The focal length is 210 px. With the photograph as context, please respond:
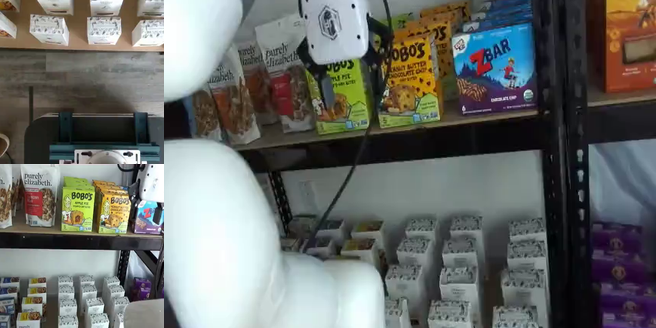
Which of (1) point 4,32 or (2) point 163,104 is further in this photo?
(2) point 163,104

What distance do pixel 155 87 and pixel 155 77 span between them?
4.8 centimetres

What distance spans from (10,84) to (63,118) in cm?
48.6

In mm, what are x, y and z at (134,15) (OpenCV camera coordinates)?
(231, -294, 917)

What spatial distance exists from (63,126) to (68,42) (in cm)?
42.6

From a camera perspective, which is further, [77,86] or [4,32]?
[77,86]

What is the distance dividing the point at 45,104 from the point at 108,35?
471 mm

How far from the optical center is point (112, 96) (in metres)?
0.993

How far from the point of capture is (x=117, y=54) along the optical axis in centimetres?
99.9

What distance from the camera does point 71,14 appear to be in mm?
927

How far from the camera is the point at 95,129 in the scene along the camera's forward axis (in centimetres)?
66.6

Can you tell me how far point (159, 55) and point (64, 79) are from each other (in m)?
0.470

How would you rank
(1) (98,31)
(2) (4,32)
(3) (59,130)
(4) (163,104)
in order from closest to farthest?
1. (3) (59,130)
2. (1) (98,31)
3. (2) (4,32)
4. (4) (163,104)

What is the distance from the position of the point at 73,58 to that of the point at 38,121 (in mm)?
427

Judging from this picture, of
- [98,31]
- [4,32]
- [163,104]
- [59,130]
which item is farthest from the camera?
[163,104]

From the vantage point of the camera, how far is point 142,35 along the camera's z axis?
29.00 inches

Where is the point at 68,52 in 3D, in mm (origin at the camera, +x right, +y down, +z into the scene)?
(-66, -146, 1014)

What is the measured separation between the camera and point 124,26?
3.011ft

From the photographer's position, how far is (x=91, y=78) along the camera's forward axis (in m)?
1.002

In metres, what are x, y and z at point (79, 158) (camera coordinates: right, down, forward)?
(-0.006, 0.224, 0.602)

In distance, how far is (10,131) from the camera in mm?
1021

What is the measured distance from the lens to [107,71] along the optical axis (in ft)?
3.276

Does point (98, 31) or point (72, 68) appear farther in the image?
point (72, 68)
